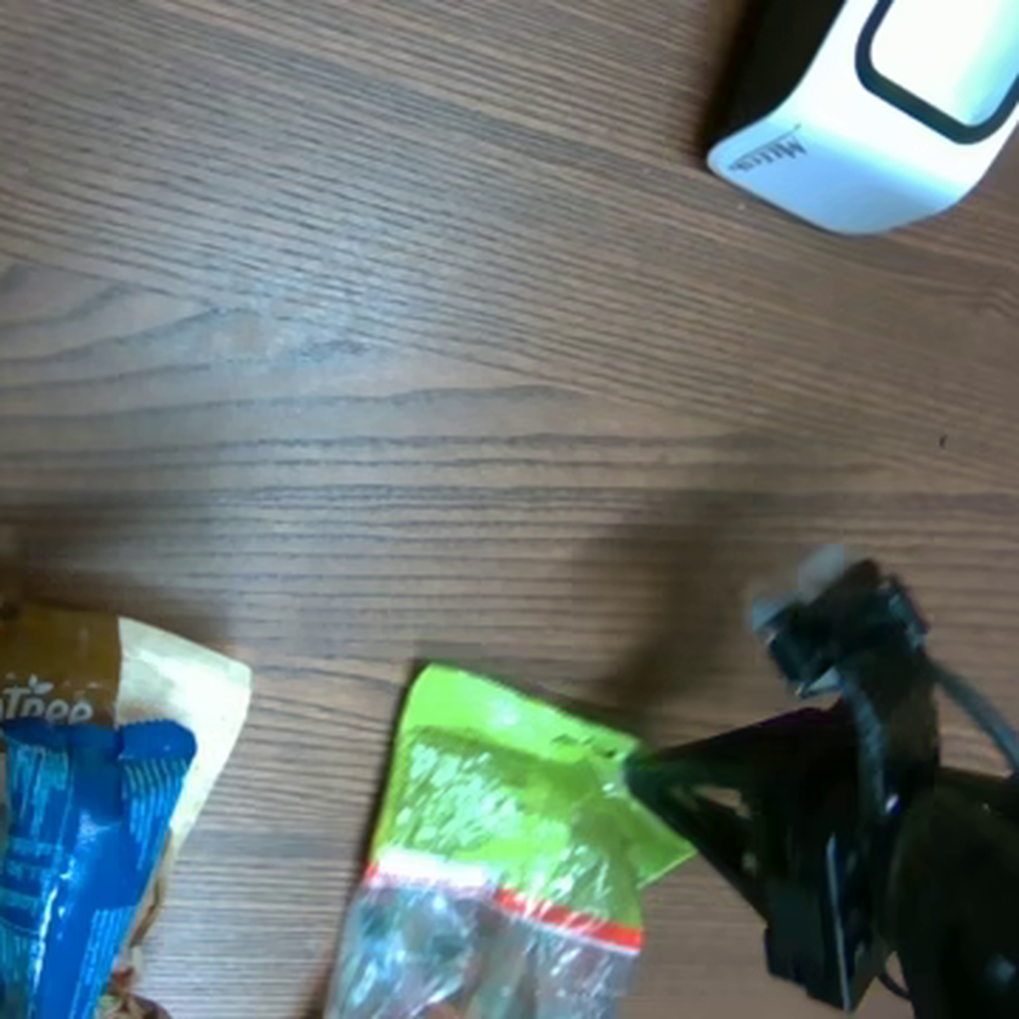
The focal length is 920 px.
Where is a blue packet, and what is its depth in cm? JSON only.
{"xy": [91, 776], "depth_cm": 27.0}
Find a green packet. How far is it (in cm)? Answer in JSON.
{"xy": [513, 819], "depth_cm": 38.4}
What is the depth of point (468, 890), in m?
0.389
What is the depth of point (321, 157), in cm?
32.1
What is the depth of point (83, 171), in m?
0.298
